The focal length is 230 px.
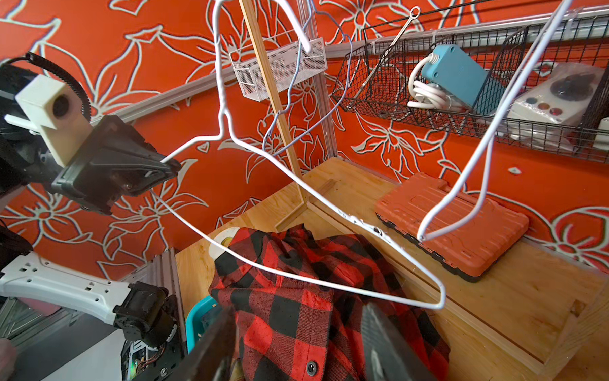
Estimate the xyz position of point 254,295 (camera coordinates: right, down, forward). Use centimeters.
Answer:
(-6.8, 13.2, 30.8)

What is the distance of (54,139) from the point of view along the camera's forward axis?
21.5 centimetres

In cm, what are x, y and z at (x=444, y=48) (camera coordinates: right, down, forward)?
(21.3, -20.2, 34.6)

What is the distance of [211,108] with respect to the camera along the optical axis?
71.3 cm

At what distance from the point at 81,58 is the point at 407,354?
2.630 feet

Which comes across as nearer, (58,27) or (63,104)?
(63,104)

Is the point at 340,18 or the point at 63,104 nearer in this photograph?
the point at 63,104

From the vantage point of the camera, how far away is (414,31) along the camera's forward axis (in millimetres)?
507

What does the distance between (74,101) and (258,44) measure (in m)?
0.403

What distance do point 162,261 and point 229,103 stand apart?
1.783 feet

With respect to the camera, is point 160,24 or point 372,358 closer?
point 372,358

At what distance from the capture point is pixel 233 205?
87.7cm

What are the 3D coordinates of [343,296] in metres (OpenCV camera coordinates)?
(0.056, 0.141, 0.327)

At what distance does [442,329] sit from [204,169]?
75.5cm

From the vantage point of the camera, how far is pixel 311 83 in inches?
34.36

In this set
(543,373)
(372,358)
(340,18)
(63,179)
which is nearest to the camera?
(372,358)

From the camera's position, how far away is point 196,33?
0.626 m

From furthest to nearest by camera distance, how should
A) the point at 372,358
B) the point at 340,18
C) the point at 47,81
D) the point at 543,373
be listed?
the point at 340,18
the point at 543,373
the point at 47,81
the point at 372,358

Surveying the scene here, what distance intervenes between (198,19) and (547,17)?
0.739 metres

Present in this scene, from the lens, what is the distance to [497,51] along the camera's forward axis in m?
0.400

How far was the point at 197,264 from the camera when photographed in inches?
27.76

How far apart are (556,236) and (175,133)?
38.37 inches

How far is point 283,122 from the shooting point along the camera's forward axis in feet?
2.041
